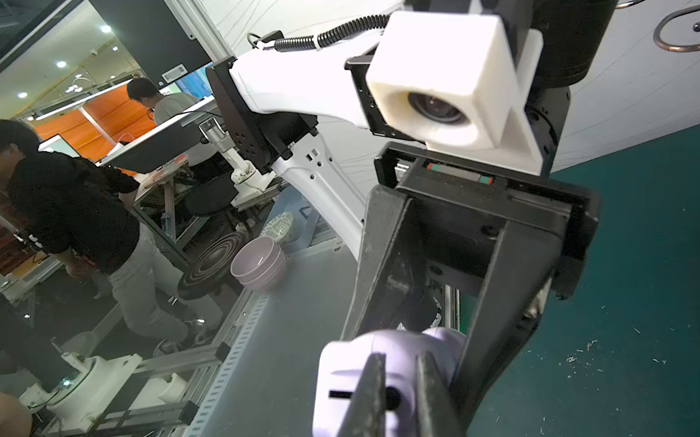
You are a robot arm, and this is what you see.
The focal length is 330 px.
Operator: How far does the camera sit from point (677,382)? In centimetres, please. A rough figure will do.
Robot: 32
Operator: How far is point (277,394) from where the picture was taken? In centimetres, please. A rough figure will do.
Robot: 61
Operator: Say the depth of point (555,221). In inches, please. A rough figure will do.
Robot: 5
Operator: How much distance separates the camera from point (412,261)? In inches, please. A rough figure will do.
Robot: 6
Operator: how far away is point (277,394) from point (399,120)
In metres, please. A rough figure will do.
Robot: 0.62
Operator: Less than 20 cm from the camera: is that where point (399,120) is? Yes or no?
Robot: Yes
